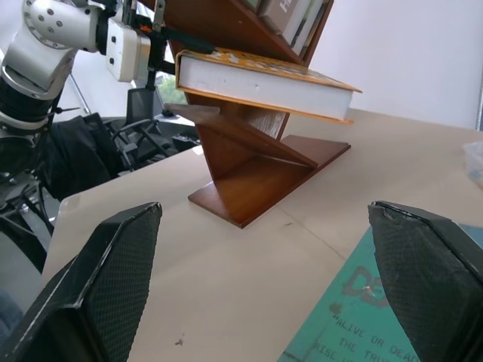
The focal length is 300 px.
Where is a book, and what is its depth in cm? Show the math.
Pixel: (232, 75)
Edge pixels: (176, 64), (350, 100)
Size in the image = √((350 - 176)² + (100 - 64)²) = 178 px
True size ≈ 19.7 cm
Depth = focal length · true size / size in the image = 300 · 19.7 / 178 = 33.2 cm
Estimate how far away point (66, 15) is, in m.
0.307
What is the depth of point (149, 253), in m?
0.089
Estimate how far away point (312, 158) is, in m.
0.568
